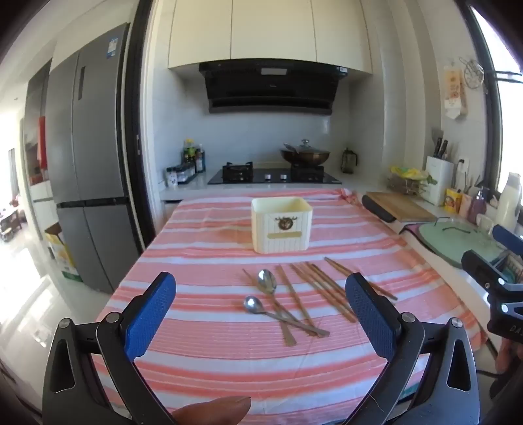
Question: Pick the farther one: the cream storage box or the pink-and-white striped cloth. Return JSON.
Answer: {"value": "cream storage box"}

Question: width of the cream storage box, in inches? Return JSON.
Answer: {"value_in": 6.4}

